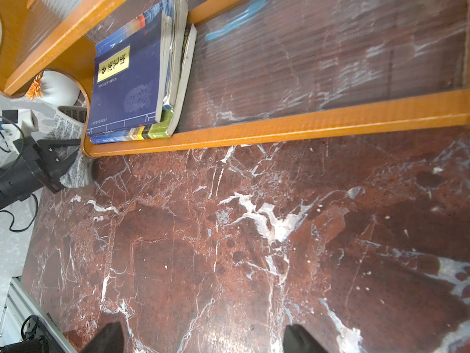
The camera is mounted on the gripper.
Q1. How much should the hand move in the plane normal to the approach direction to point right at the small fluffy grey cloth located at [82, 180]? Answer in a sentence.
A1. Shift 24.2cm left and 7.5cm down.

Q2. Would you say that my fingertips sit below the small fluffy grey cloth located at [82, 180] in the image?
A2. Yes.

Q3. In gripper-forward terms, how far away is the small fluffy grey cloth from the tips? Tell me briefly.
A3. Still 35.7cm.

